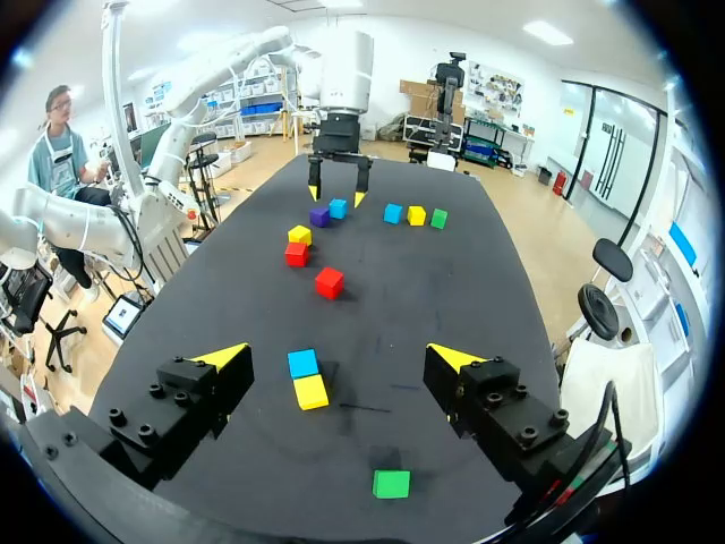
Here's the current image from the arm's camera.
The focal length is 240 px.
### Out of pixel (203, 189) and pixel (504, 144), which is closer in?
Pixel (203, 189)

### Report the depth value at pixel (372, 402). Use cm. Don't use digits.
Twenty-four centimetres

### Checking: how far is pixel (299, 127) from my camera right now? Use cm. Don't use digits.
Three hundred sixty-three centimetres

### checking depth order, pixel (461, 209) or pixel (213, 117) nearer the camera?
Pixel (461, 209)

### How far away does pixel (453, 397) sit from the point where this was shot? Use cm. Don't use digits.
Seven centimetres

